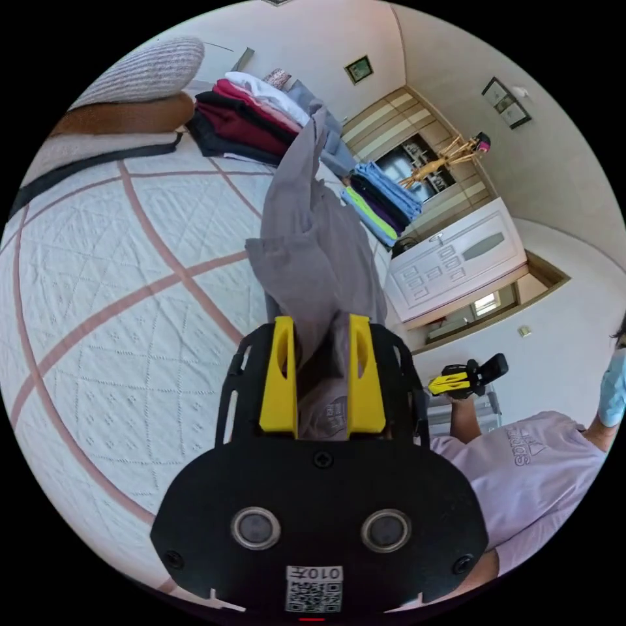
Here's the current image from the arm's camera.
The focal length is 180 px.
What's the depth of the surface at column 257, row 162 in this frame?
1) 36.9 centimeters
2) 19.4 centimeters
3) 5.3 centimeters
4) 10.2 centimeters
1) 36.9 centimeters
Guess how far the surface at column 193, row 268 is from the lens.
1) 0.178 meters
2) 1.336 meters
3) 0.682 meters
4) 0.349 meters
1) 0.178 meters
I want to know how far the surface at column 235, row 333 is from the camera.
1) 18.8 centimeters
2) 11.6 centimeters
1) 18.8 centimeters
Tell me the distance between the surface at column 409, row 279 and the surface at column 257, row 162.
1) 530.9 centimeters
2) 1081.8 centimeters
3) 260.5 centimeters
3) 260.5 centimeters
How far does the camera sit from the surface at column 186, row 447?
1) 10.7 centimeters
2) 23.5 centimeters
1) 10.7 centimeters
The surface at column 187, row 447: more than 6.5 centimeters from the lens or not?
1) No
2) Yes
2) Yes
